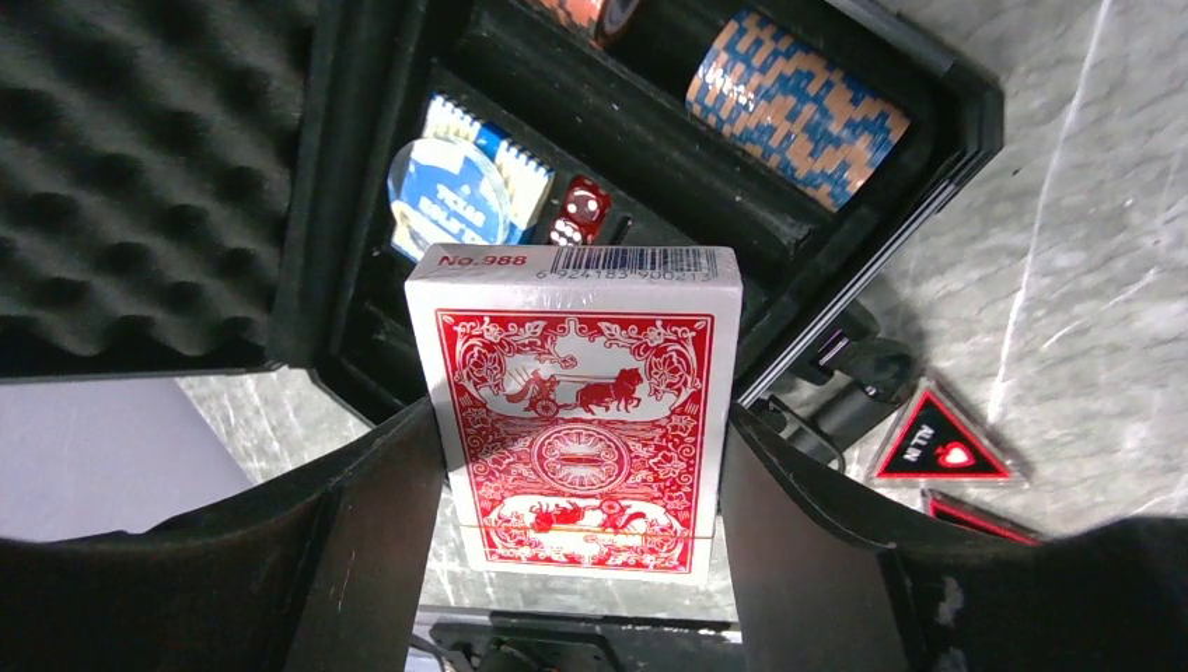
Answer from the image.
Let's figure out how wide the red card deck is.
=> 62 millimetres
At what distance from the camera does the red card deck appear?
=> 118 millimetres
